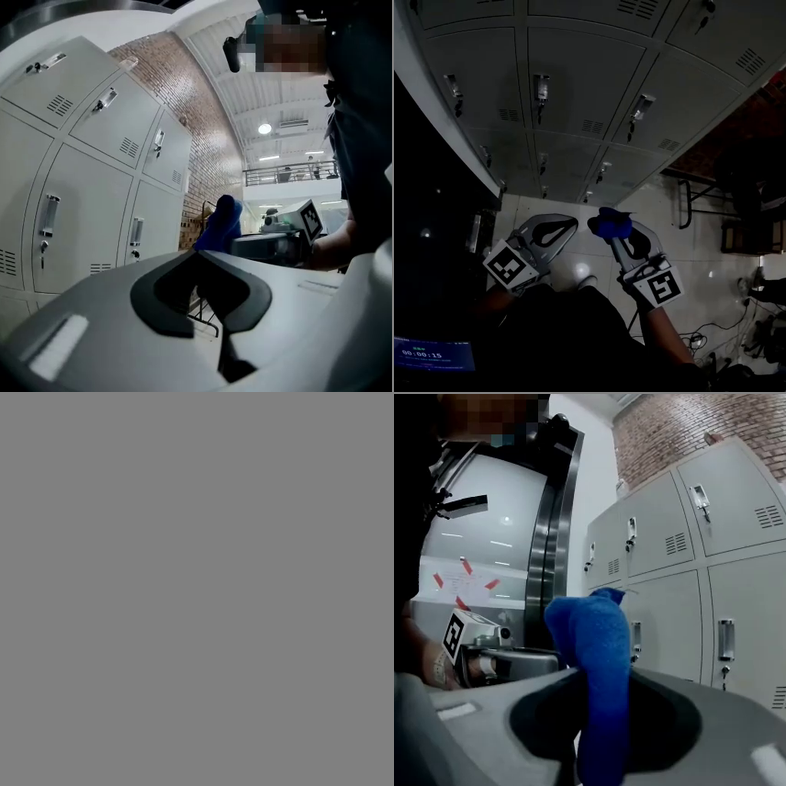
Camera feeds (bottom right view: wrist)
the point at (516, 629) camera distance	76.2cm
the blue cloth located at (599, 705) z-depth	7.3cm
spatial distance the blue cloth located at (599, 705) to the point at (568, 515)	95.4cm
the point at (702, 643) camera depth	28.3cm
